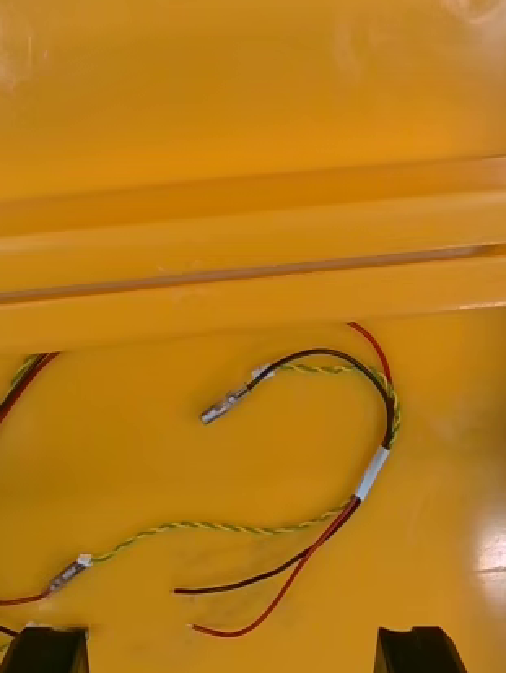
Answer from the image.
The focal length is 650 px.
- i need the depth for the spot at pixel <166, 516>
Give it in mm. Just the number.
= 268
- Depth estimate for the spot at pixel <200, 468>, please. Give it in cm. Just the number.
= 26.3
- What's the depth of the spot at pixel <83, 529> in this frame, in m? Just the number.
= 0.267
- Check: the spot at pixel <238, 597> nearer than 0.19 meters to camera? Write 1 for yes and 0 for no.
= 0
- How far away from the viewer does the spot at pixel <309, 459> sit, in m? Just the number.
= 0.265
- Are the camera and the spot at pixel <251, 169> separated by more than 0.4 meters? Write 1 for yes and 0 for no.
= 0
